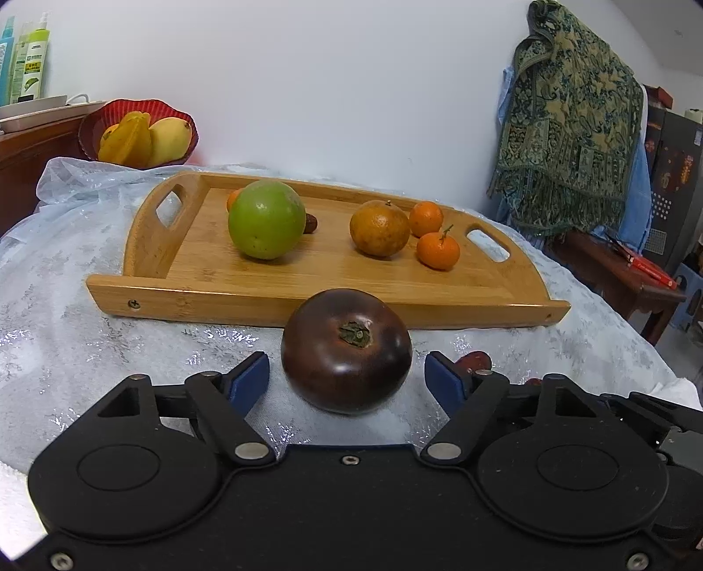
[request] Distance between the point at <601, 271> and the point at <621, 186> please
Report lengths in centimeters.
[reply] 46.8 centimeters or so.
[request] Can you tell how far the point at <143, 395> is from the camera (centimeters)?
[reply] Maybe 7.8 centimeters.
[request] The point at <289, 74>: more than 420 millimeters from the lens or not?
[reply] yes
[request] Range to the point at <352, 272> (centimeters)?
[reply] 26.2 centimeters or so.
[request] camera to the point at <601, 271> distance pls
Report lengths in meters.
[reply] 0.583 meters, roughly.
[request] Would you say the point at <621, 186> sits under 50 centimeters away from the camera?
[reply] no
